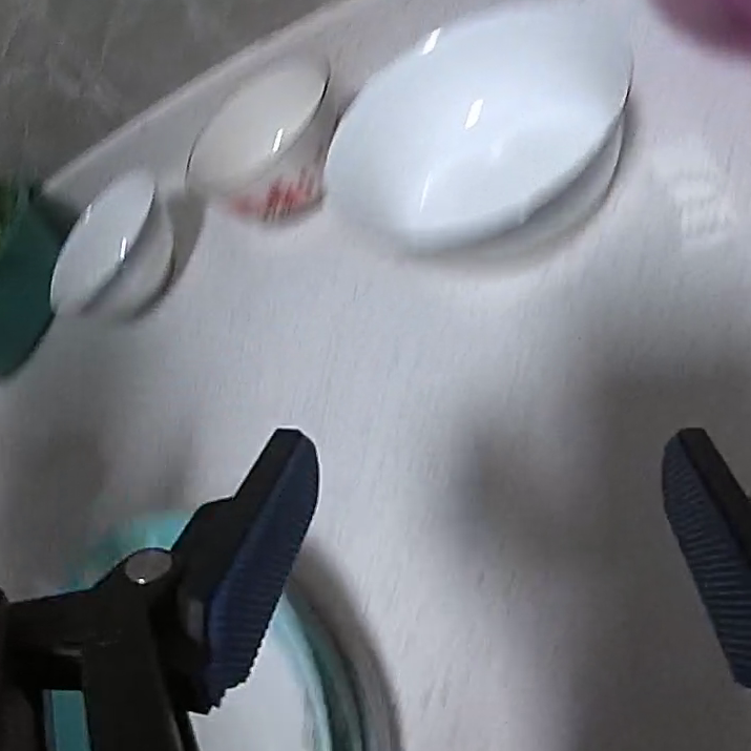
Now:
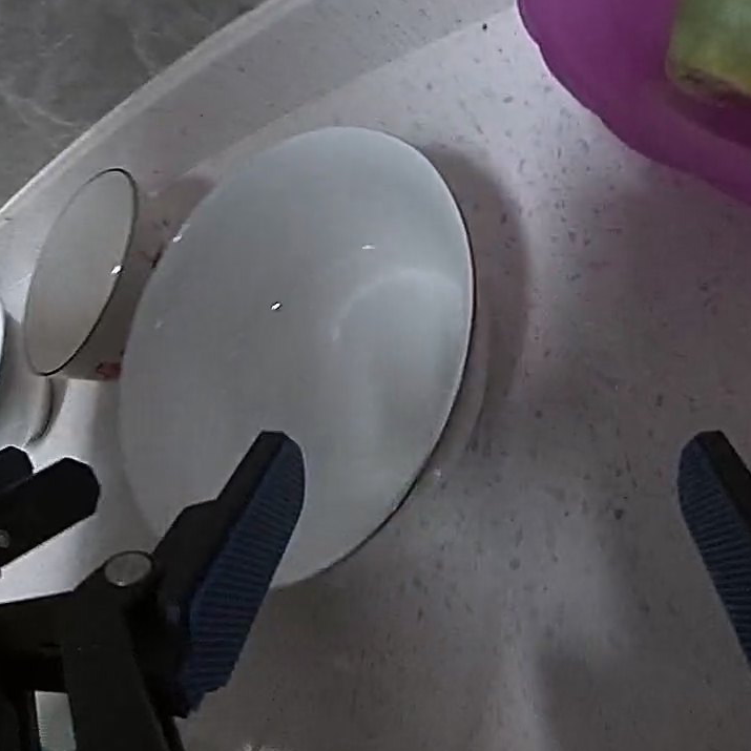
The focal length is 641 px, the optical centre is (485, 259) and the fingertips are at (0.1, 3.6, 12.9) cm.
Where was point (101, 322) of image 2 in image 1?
[289, 152]
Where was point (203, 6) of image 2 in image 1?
out of view
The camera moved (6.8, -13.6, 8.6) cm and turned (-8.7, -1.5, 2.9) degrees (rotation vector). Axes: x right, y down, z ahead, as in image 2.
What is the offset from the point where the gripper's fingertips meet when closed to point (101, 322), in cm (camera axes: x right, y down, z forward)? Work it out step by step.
In image 1: (289, 152)
Lens distortion: noticeable, but triangulation still works here
Without the rotation = (289, 152) rotated by (8.7, 1.5, -2.9) degrees = (293, 60)
Disparity in y = 60 - 322 = -262 px
Pixels from centre = 60 - 259 = -199 px
Depth = (focal length * move down - pixels from centre * move ahead) / disparity = (641 * (-13.6) - (-199) * 8.6) / (-262) = (-8717.6 - (-1711.4)) / (-262) = -7006.2 / (-262) = 26.7 cm
Right of the camera ≈ -18.5 cm
Down from the camera ≈ 3.1 cm
From the fingertips = (right, down, depth) - fingertips = (-18.5, 3.1, 26.7) - (0.1, 3.6, 12.9) = (-18.6, -0.5, 13.8) cm
Would closing now pinch that exact spot? no
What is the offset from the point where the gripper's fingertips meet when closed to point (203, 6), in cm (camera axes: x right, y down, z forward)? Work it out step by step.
In image 1: out of view, so can't triangulate
Depth ≈ 27.0 cm
Right of the camera ≈ -13.6 cm
Down from the camera ≈ -12.2 cm
From the fingertips = (right, down, depth) - fingertips = (-13.6, -12.2, 27.0) - (0.1, 3.6, 12.9) = (-13.7, -15.8, 14.1) cm
Would closing now pinch that exact spot? no
